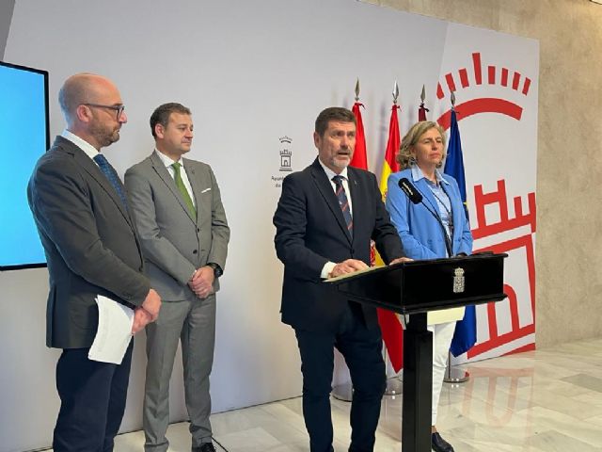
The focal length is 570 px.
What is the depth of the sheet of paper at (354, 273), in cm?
188.2
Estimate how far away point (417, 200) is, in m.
2.242
